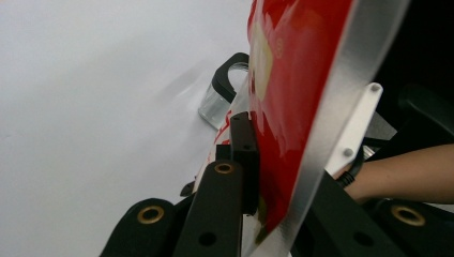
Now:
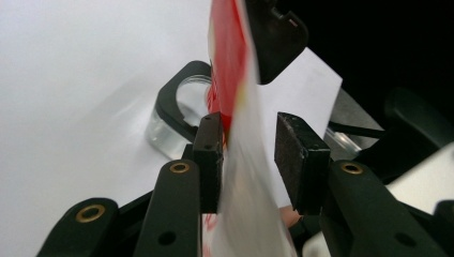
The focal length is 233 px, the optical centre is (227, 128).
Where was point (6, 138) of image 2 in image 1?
[106, 106]
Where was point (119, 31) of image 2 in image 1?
[177, 36]
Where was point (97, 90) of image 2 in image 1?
[163, 78]
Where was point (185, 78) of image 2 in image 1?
[233, 64]
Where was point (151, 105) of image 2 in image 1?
[203, 90]
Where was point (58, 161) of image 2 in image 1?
[138, 124]
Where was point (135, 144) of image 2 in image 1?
[190, 118]
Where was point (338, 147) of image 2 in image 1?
hidden
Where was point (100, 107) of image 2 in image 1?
[165, 90]
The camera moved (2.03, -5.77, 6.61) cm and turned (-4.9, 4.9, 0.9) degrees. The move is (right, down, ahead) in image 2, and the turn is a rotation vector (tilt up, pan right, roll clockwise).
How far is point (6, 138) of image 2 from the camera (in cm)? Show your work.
In image 1: (106, 106)
Lens distortion: small
With the camera's turn undone = (106, 106) rotated by (4.9, -4.9, -0.9) degrees = (77, 86)
Parallax in x = 77 - 6 = 71 px
Pixels from centre = 77 - 227 = -150 px
Depth = (focal length × move right - pixels from centre × move ahead) / parallax = (233 × 2.03 - (-150) × 6.61) / 71 = (472.99 - (-991.5)) / 71 = 1464.49 / 71 = 20.6 cm
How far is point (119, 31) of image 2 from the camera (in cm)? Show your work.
In image 1: (177, 36)
Lens distortion: small
With the camera's turn undone = (177, 36) rotated by (4.9, -4.9, -0.9) degrees = (152, 11)
Parallax in x = 152 - 119 = 33 px
Pixels from centre = 152 - 227 = -75 px
Depth = (focal length × move right - pixels from centre × move ahead) / parallax = (233 × 2.03 - (-75) × 6.61) / 33 = (472.99 - (-495.75)) / 33 = 968.74 / 33 = 29.4 cm
